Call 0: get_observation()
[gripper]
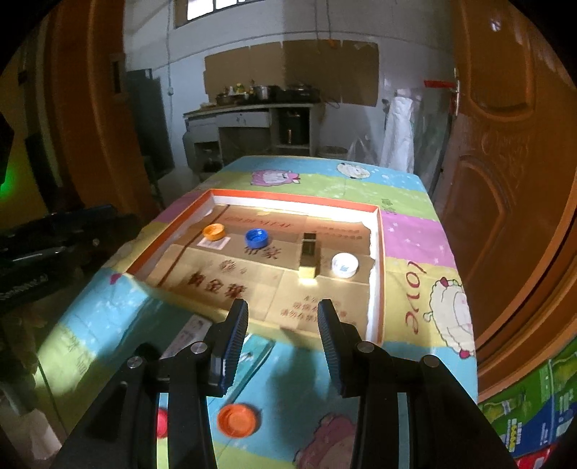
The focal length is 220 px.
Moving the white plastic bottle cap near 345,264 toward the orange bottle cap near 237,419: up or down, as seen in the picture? down
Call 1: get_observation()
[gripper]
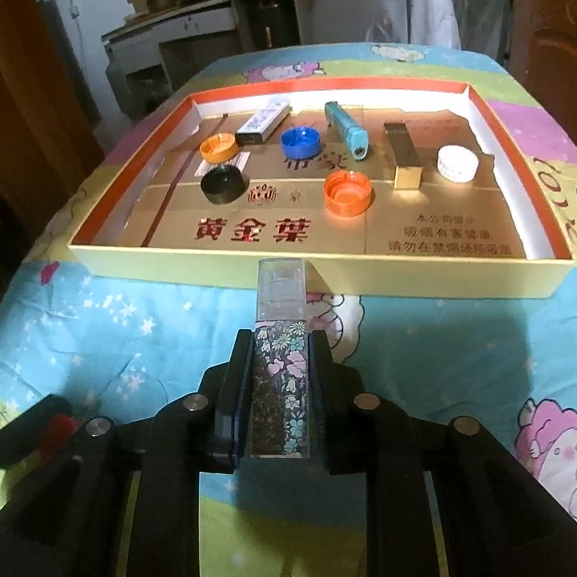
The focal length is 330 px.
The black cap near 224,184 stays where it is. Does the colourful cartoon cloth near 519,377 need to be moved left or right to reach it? left
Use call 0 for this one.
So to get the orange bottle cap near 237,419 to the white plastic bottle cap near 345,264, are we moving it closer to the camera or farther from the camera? farther
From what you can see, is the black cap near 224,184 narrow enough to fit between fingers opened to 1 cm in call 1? no
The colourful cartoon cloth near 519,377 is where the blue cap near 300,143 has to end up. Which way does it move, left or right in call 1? right
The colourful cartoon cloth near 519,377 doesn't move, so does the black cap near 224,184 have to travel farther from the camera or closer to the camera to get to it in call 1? closer
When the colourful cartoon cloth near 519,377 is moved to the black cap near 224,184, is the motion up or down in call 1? up
